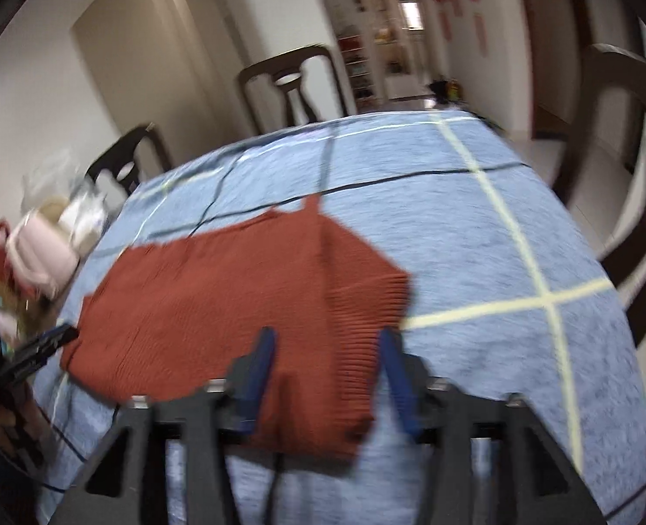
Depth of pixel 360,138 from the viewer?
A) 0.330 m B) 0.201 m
A
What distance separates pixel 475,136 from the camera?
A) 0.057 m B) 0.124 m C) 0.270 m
C
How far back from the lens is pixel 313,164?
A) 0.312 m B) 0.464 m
A
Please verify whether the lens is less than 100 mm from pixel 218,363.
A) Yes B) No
B
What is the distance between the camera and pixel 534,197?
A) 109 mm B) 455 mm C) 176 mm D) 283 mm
C
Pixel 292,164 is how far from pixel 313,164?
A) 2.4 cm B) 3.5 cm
B
